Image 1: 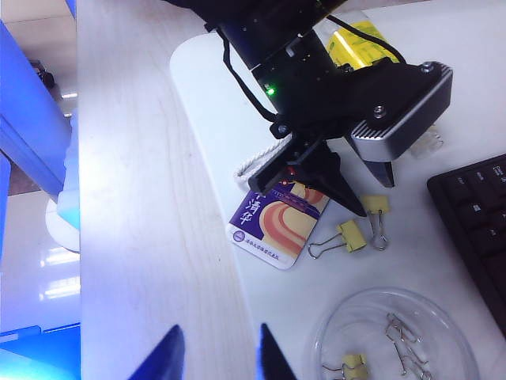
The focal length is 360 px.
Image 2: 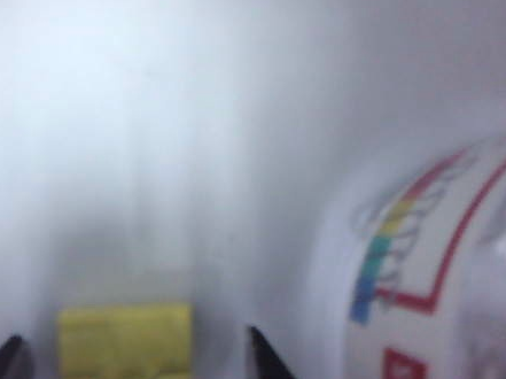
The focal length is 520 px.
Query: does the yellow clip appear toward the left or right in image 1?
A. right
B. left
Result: A
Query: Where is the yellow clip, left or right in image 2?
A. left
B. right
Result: A
